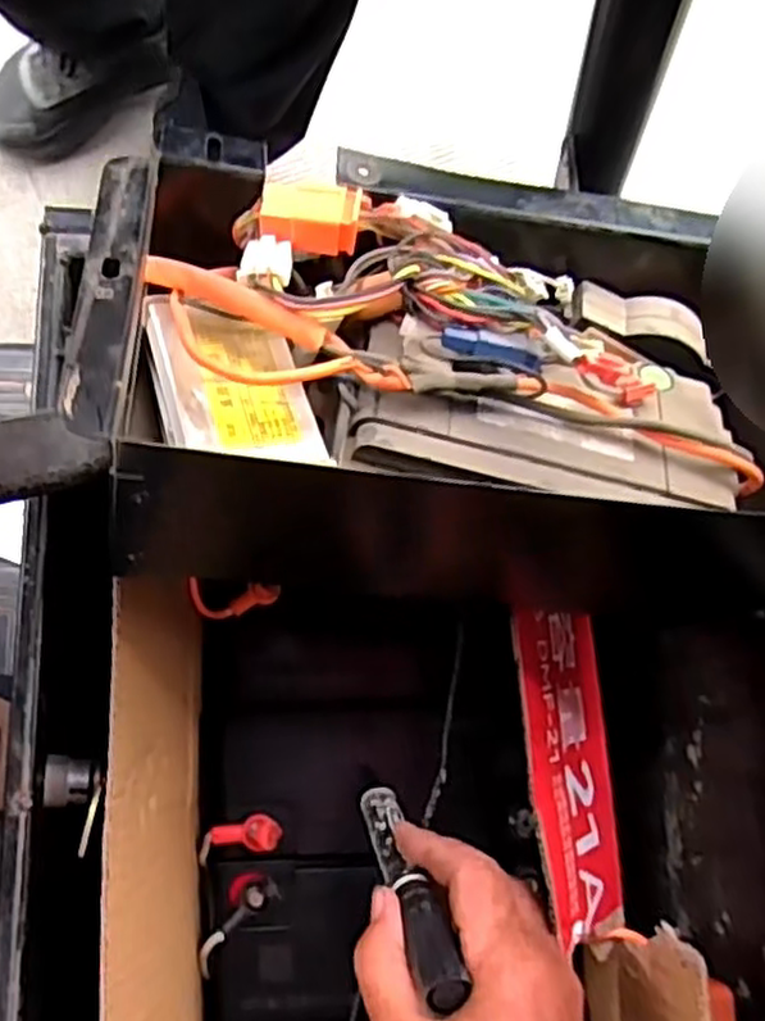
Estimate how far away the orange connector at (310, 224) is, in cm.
33.1
